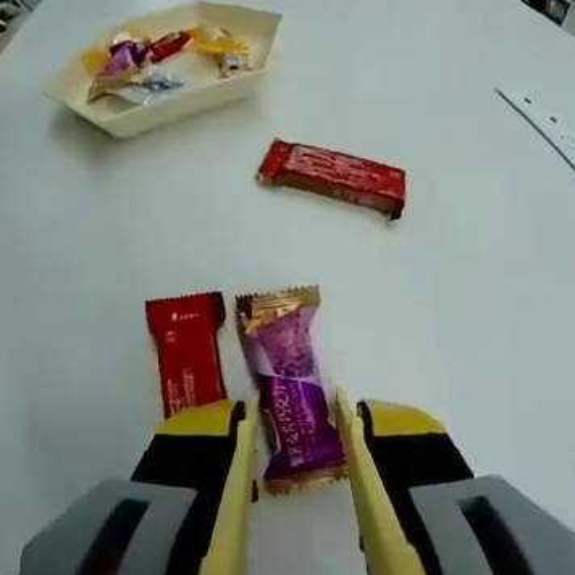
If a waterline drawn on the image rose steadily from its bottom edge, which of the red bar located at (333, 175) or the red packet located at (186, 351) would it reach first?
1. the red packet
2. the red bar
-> 1.
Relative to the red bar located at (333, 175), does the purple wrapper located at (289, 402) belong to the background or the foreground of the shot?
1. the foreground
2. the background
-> 1.
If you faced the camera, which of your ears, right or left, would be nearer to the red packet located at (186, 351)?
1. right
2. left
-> 1.
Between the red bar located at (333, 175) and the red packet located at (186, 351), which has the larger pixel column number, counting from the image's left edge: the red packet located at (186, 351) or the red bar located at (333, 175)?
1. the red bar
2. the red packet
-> 1.
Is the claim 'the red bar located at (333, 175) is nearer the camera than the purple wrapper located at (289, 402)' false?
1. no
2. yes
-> 2.
